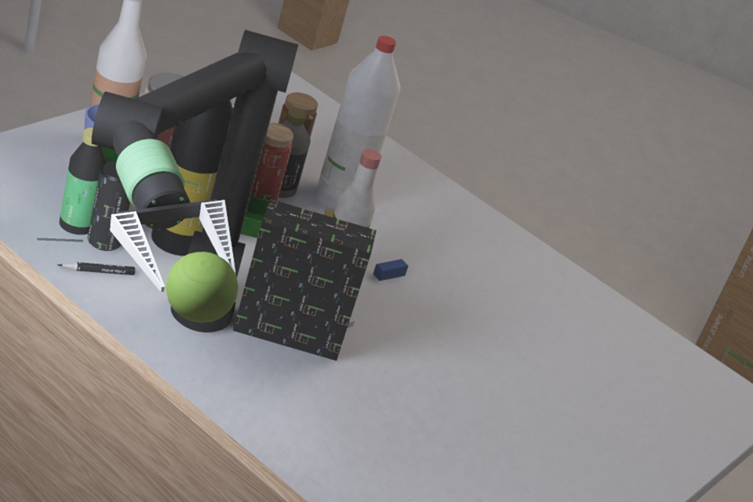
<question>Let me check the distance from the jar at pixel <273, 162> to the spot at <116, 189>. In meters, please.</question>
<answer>0.30</answer>
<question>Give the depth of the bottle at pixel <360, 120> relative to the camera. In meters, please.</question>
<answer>2.41</answer>
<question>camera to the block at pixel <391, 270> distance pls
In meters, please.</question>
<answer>2.37</answer>
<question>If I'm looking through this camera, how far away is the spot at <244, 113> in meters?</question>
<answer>2.03</answer>
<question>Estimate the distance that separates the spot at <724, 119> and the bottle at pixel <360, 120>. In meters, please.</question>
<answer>2.77</answer>
